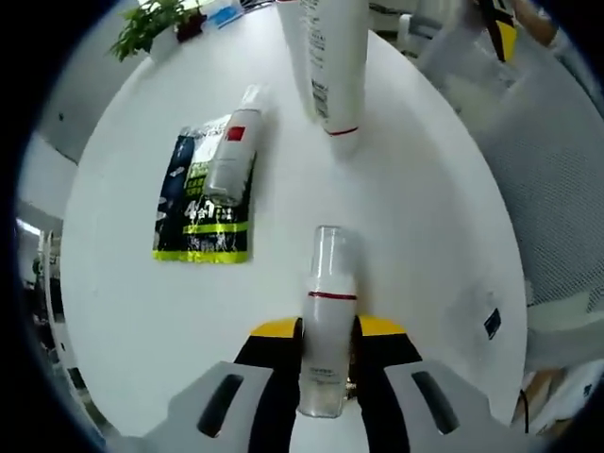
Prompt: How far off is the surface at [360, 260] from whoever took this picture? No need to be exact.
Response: About 14 cm from the camera.

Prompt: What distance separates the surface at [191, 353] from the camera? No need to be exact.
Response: It's roughly 13 cm from the lens.

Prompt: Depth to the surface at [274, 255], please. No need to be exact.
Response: It's roughly 14 cm from the lens.

